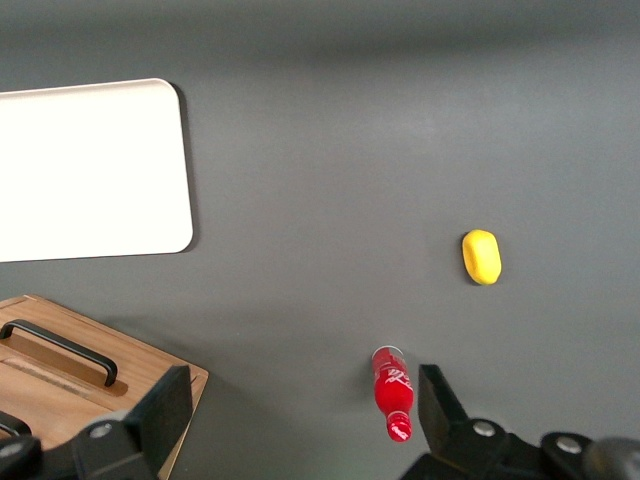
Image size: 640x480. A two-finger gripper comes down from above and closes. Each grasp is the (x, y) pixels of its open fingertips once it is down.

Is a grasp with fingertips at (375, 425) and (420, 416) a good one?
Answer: Yes

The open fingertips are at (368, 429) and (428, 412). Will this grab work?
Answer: Yes

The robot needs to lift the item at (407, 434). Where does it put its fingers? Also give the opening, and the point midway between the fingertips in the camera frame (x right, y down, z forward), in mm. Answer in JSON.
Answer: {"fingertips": [[372, 432], [420, 401]], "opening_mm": 69, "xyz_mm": [84, 209, 453]}

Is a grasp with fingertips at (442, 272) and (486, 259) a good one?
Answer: No

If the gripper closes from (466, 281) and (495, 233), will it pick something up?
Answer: Yes

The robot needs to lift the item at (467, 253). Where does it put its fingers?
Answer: [[450, 259], [506, 250]]

